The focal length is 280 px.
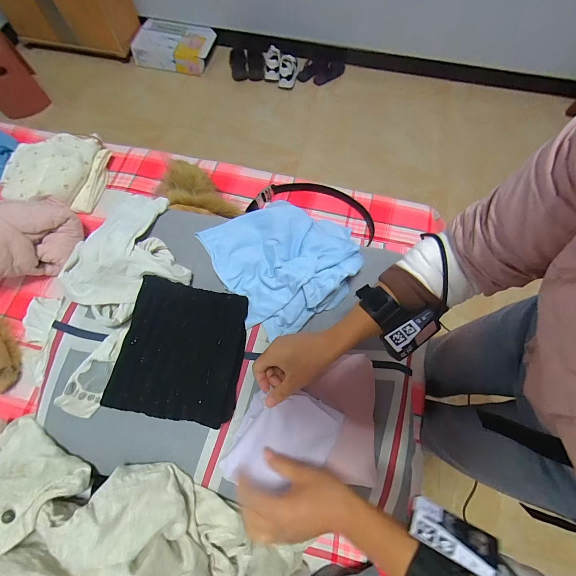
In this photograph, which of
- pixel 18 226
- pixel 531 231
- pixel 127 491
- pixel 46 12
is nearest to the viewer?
pixel 531 231

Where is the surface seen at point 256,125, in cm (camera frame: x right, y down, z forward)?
(-17.3, -88.7, 153.3)

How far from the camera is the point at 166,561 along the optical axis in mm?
371

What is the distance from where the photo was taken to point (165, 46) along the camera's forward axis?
4.702ft

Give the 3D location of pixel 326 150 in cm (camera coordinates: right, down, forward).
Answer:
(20.1, -72.7, 149.3)

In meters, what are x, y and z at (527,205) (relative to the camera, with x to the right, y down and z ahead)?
(0.201, -0.069, 0.237)

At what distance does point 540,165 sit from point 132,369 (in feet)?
1.621

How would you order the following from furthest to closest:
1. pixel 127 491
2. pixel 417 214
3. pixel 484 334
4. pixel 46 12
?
pixel 46 12, pixel 417 214, pixel 484 334, pixel 127 491

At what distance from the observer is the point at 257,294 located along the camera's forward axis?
18.38 inches

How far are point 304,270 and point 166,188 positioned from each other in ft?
1.705

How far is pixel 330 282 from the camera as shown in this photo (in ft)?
1.454

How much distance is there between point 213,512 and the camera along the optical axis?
1.387 ft

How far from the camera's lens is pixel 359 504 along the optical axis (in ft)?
0.980

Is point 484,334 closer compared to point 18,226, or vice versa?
point 484,334

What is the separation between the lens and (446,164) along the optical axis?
1.548 meters

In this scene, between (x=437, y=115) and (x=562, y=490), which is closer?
(x=562, y=490)

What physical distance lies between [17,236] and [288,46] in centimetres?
146.4

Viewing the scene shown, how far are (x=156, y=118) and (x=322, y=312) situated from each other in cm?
154.3

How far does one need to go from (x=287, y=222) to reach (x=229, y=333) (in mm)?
213

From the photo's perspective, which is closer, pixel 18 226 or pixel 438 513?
pixel 438 513

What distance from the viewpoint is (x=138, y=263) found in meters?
0.435

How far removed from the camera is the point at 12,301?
0.746 metres

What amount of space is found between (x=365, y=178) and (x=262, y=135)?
1.982 ft
